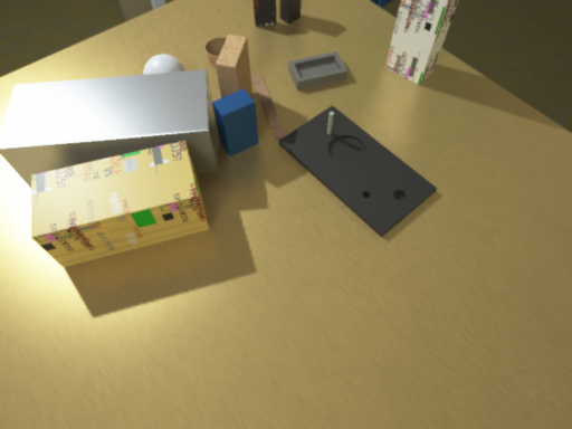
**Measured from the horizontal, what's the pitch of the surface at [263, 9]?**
90°.

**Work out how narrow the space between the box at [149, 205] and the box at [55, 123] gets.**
0.5 cm.

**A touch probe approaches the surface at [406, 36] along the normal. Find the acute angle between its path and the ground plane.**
0°.

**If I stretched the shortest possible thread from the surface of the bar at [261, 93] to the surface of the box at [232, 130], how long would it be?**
2.4 cm.

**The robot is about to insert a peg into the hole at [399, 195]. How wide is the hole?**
1.5 cm.

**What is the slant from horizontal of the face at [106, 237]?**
90°.

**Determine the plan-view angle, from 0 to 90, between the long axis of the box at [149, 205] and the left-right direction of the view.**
17°.

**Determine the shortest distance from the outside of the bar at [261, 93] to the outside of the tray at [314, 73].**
4.2 cm.

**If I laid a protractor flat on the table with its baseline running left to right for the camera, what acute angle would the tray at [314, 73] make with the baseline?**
17°.

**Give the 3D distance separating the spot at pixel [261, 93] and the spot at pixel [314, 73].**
8.5 cm.

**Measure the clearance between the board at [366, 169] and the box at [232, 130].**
2.6 cm.

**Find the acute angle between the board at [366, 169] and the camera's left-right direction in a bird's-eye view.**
49°.

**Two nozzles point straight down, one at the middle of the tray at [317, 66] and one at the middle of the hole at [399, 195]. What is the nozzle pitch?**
23.8 cm.

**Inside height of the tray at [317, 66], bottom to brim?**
0.9 cm.

